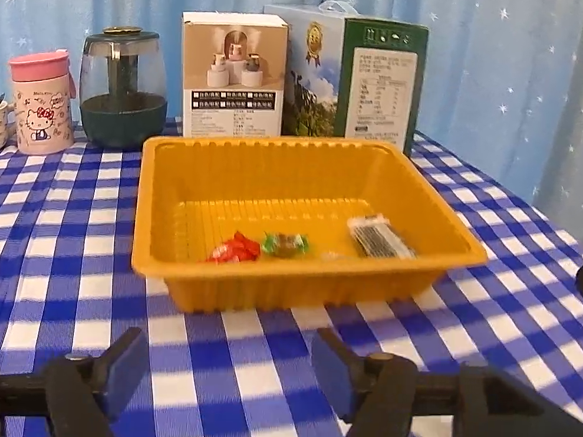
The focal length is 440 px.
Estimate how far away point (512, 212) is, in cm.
49.5
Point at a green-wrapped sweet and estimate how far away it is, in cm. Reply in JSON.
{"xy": [286, 244], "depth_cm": 38.8}
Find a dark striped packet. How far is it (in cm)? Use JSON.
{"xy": [379, 237], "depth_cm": 39.3}
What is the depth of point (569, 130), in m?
0.824
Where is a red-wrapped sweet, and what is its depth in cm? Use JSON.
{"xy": [234, 249], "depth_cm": 35.2}
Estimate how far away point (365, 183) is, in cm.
47.9
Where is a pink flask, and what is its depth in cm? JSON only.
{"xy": [43, 104], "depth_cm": 55.6}
